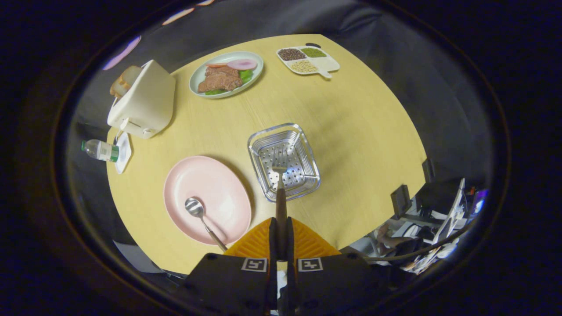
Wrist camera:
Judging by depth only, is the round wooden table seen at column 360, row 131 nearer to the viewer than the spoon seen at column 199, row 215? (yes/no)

no

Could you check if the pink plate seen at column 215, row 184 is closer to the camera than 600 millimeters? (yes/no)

yes

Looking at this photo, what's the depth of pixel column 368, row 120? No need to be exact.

From where the picture was taken, pixel column 368, row 120 is about 311 millimeters away.

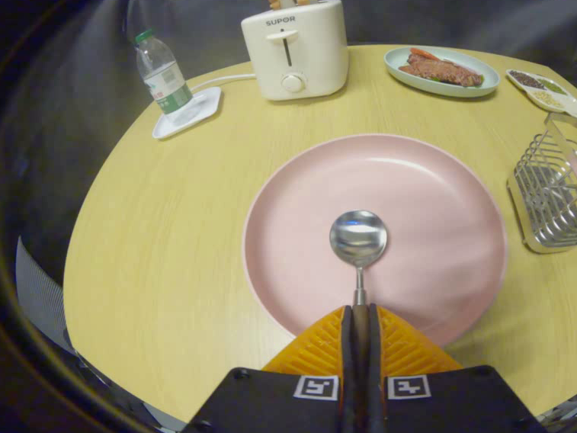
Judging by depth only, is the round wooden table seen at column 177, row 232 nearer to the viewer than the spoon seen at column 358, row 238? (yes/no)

no

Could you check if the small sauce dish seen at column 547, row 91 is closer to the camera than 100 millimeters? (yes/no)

no

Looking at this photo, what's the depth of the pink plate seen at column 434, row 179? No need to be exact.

From where the picture was taken, the pink plate seen at column 434, row 179 is about 193 millimeters away.

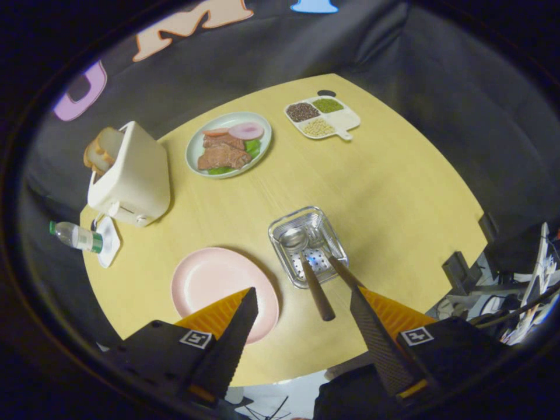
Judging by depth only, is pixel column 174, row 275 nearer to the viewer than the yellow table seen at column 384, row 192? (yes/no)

yes

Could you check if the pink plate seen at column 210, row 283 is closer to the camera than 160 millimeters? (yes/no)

no

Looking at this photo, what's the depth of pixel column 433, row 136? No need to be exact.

From where the picture was taken, pixel column 433, row 136 is about 602 millimeters away.

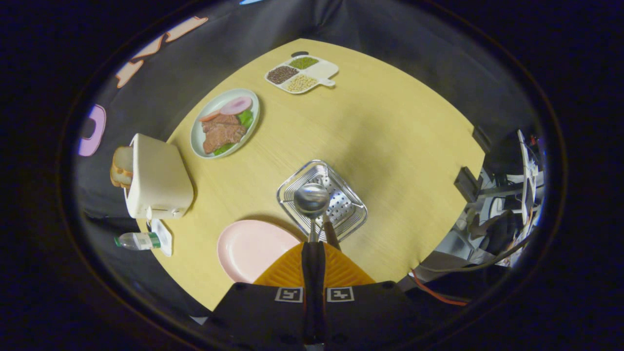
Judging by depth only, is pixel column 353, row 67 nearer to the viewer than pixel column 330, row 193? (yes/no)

no

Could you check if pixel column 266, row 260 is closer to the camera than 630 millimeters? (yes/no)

yes

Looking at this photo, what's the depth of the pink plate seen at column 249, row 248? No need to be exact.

From where the picture was taken, the pink plate seen at column 249, row 248 is about 274 millimeters away.

